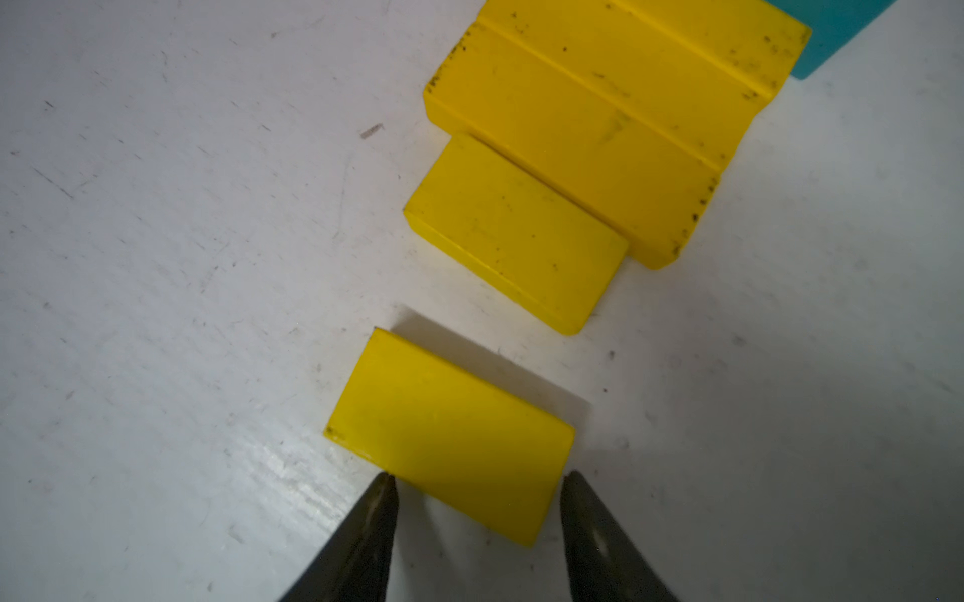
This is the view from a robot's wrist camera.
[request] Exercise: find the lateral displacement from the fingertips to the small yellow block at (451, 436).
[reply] 0.008 metres left
